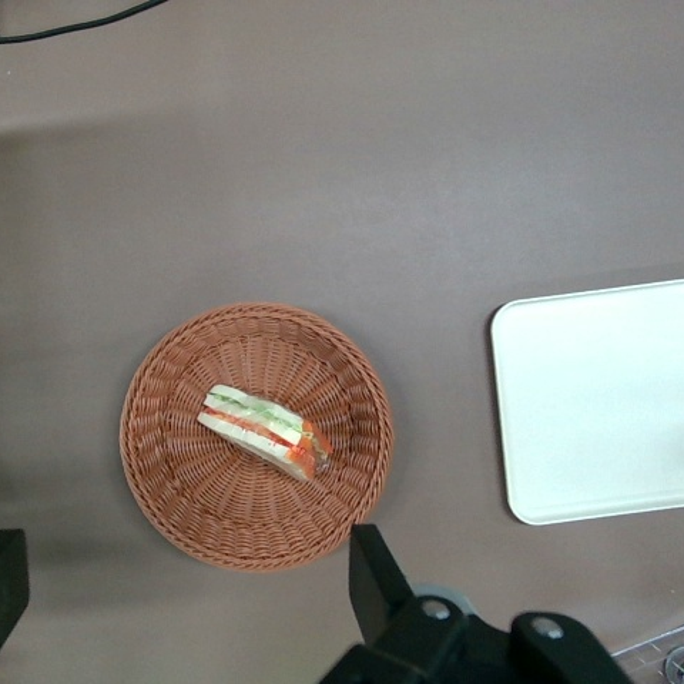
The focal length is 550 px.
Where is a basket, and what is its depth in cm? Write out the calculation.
Position in the image: (230, 509)
Endpoints: (120, 437), (392, 437)
Apparent size = 392 - 120 = 272 px
True size: about 29.4 cm
Distance from the camera = focal length * true size / apparent size = 550 * 29.4 / 272 = 59.4 cm
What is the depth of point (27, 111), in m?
0.64
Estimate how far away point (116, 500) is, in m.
0.66
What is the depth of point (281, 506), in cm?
63.9
